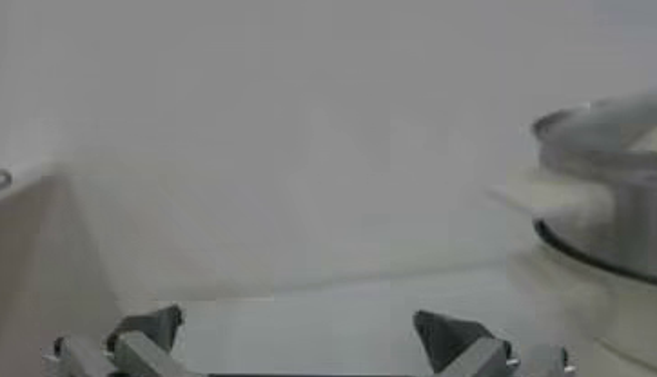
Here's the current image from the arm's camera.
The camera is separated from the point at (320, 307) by 70.7 cm.
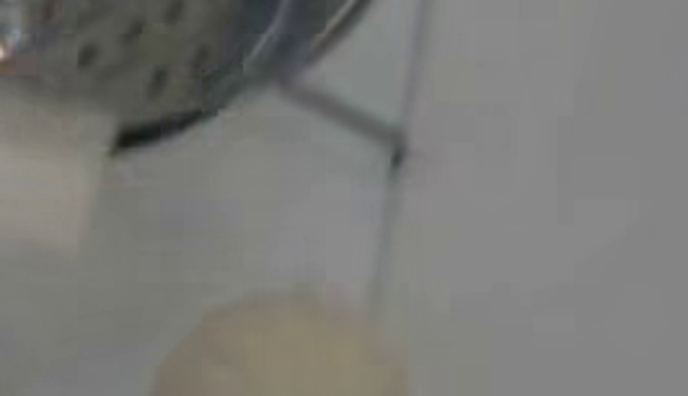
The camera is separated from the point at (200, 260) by 52.1 cm.
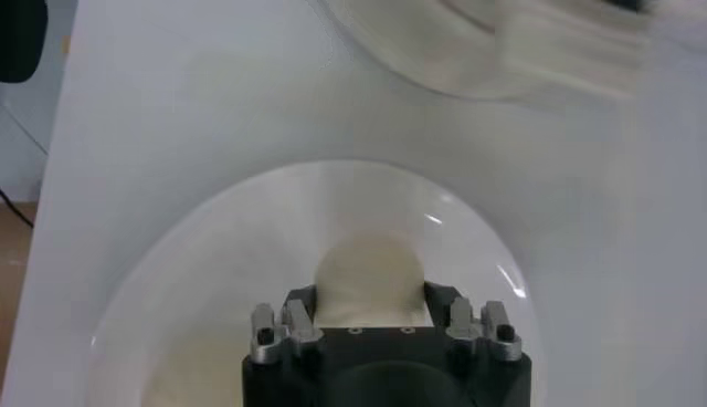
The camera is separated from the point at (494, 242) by 27.1 cm.
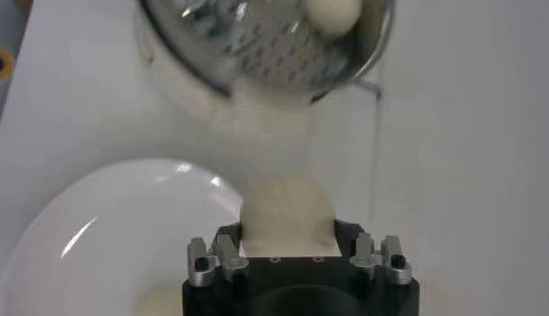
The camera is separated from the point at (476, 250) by 72.7 cm.
